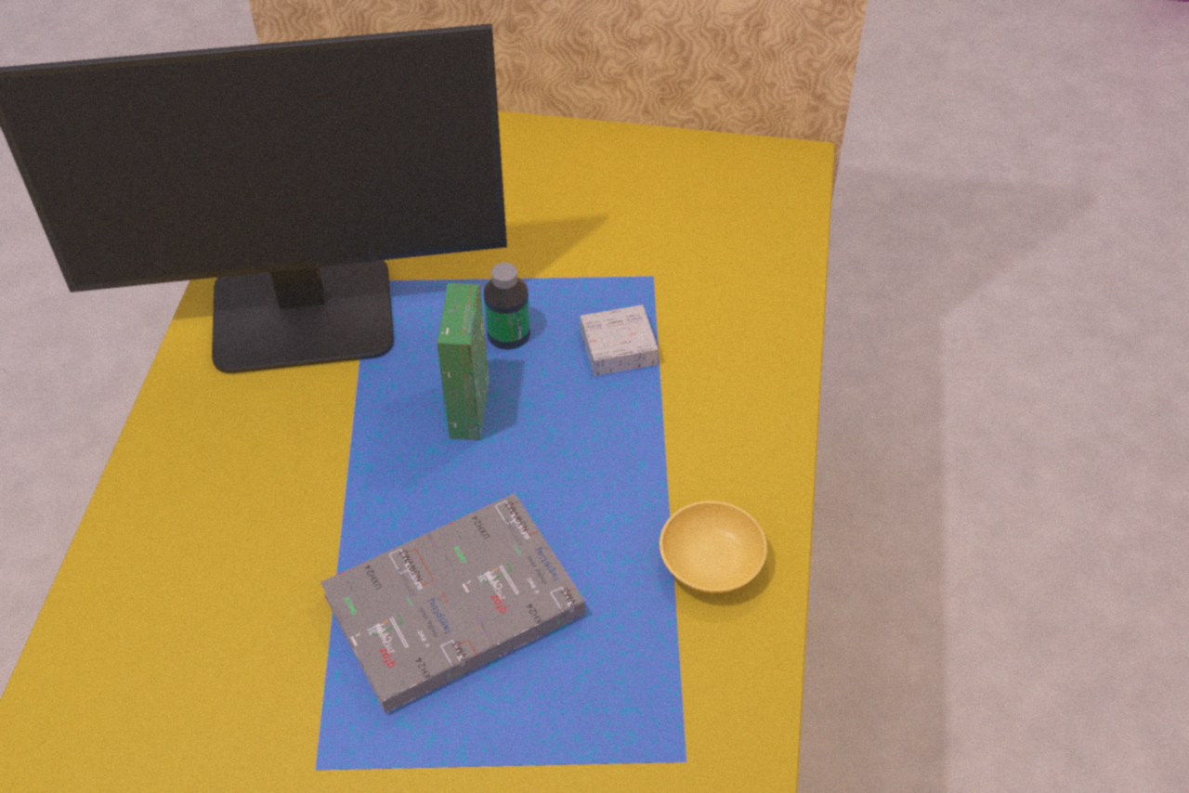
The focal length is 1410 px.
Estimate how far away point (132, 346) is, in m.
2.594
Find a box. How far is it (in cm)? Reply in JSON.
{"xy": [463, 360], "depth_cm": 152.6}
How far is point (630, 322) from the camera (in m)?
1.713
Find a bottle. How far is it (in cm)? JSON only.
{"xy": [506, 308], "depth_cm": 166.7}
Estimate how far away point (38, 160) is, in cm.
151.1
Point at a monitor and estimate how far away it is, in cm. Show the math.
Location: (267, 177)
Endpoints: (42, 226), (502, 185)
Apparent size = √((502 - 42)² + (226 - 185)²) = 462 px
Real size ≈ 51.9 cm
Depth = focal length × real size / apparent size = 1410 × 51.9 / 462 = 158.4 cm
